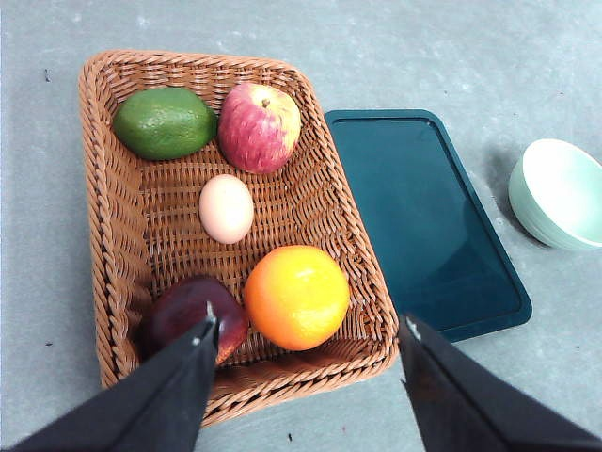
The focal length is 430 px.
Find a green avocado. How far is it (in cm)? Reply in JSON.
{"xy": [165, 121], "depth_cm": 34.2}
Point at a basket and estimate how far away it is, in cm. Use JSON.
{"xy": [113, 235], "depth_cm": 28.5}
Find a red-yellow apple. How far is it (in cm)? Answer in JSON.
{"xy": [260, 126], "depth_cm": 34.8}
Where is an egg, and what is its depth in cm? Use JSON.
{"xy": [228, 208], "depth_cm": 33.6}
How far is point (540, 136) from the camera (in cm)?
59.4
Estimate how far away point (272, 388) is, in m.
0.266
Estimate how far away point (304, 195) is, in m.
0.390
